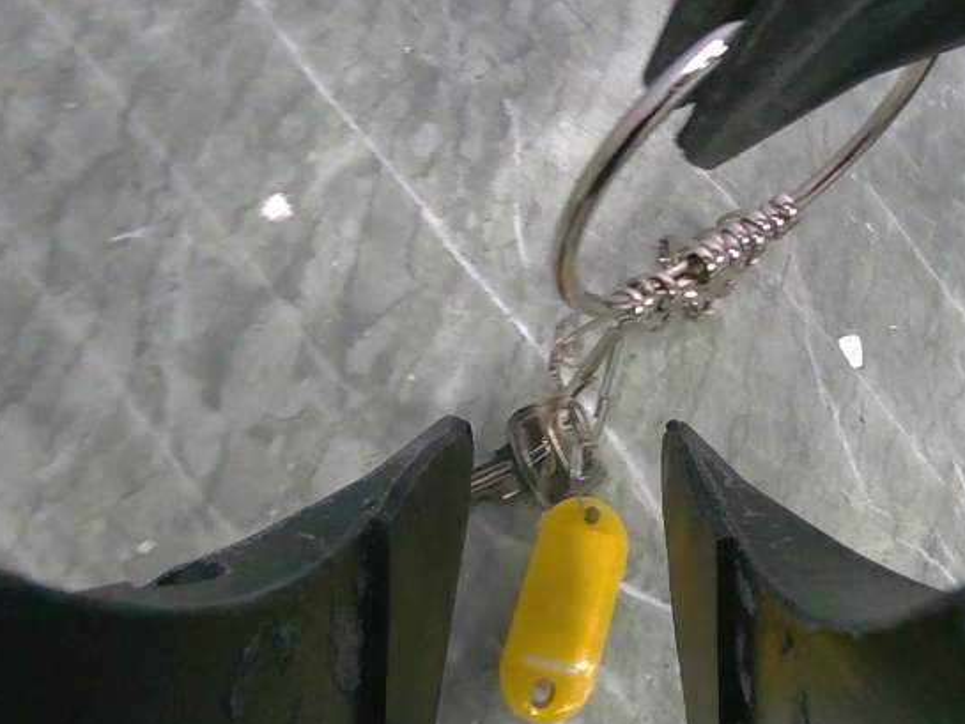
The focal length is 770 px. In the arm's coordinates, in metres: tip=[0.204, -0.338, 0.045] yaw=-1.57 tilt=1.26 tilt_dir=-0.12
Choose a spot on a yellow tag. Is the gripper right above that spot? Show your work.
Yellow tag: pixel (562, 608)
Going straight down, the gripper lands at: (521, 458)
Gap right in the picture ≈ 0.007 m
Gap up in the picture ≈ -0.033 m
Picture right, in the arm's axes = (cos(yaw), sin(yaw)) = (cos(-1.57), sin(-1.57)) = (0.001, -1.000)
Picture up, in the arm's axes = (-sin(yaw), cos(yaw)) = (1.000, 0.001)
Move = gap right × picture right + gap up × picture up = 0.007 × (0.001, -1.000) + (-0.033) × (1.000, 0.001) = (-0.033, -0.007) m
New position = tip + move = (0.204, -0.338) + (-0.033, -0.007) = (0.171, -0.345) m
Distance to move = √((-0.033)² + (-0.007)²) = 0.034 m
Lined up (within 0.02 m)? 0.034 ≥ 0.02, so no
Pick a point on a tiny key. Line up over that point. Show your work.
Tiny key: pixel (507, 475)
Going straight down, the gripper lands at: (521, 458)
Gap right in the picture ≈ -0.003 m
Gap up in the picture ≈ -0.004 m
Picture right, in the arm's axes = (cos(yaw), sin(yaw)) = (cos(-1.57), sin(-1.57)) = (0.001, -1.000)
Picture up, in the arm's axes = (-sin(yaw), cos(yaw)) = (1.000, 0.001)
Move = gap right × picture right + gap up × picture up = -0.003 × (0.001, -1.000) + (-0.004) × (1.000, 0.001) = (-0.004, 0.003) m
New position = tip + move = (0.204, -0.338) + (-0.004, 0.003) = (0.200, -0.335) m
Distance to move = √((-0.004)² + 0.003²) = 0.005 m
Lined up already (within 0.02 m)? 0.005 < 0.02, so yes
